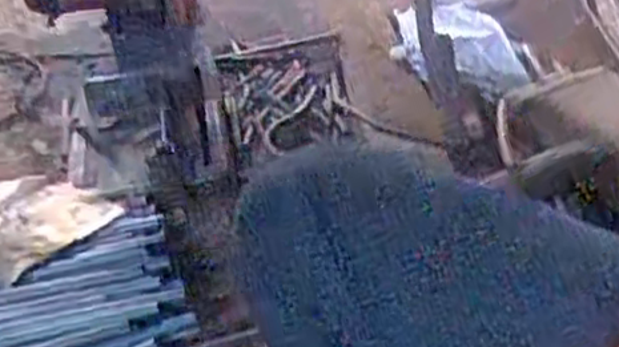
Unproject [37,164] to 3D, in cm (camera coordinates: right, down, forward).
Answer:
(-45.1, -1.6, 145.3)

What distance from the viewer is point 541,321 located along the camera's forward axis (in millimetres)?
1213

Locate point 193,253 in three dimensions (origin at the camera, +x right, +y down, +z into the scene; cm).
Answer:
(-14.9, 10.3, 112.9)

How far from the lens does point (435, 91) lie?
1331 mm

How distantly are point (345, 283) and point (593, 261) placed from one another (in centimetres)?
35.0

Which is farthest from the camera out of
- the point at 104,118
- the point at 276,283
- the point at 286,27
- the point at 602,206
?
the point at 286,27

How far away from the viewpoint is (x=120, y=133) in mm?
1430

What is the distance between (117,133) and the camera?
1.429 m

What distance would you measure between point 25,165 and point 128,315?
53.2cm

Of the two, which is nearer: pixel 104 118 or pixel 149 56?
pixel 104 118

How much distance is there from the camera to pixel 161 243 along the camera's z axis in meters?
1.172

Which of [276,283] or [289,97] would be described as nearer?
[276,283]

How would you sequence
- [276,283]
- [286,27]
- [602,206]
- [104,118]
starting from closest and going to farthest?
[276,283], [602,206], [104,118], [286,27]

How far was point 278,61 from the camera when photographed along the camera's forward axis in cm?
162.4

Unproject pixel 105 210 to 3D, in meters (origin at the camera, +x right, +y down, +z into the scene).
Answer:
(-0.294, 0.054, 1.263)

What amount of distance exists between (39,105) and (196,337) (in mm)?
763

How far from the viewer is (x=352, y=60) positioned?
1429 millimetres

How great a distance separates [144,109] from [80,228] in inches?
11.98

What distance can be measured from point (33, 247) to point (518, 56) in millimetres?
929

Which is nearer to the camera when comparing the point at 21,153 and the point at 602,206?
the point at 602,206

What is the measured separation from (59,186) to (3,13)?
856 mm

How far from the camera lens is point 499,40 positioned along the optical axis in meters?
1.516

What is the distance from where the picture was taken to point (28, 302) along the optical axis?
3.470ft
